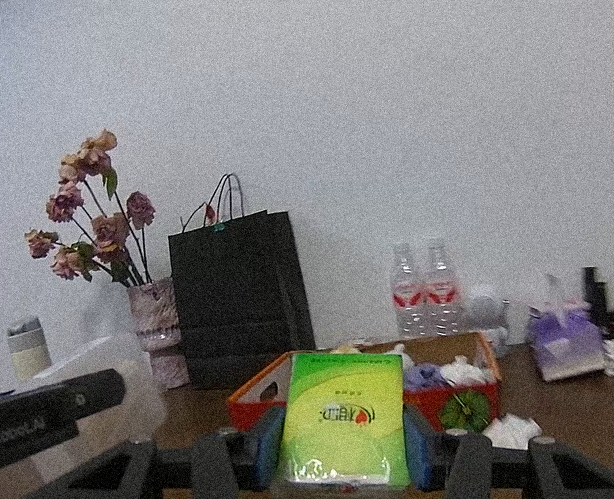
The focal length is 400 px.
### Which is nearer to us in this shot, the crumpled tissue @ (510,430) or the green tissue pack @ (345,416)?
the green tissue pack

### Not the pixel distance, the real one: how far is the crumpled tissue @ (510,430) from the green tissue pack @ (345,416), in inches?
~11.7 in

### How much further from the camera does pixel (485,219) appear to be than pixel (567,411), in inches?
~13.1 in

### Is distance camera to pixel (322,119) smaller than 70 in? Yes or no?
yes

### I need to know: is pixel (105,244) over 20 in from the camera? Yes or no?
yes

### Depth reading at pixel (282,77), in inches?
~32.8 in

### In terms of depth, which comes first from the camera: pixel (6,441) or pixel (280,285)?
pixel (6,441)

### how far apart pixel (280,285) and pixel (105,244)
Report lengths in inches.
~14.4 in

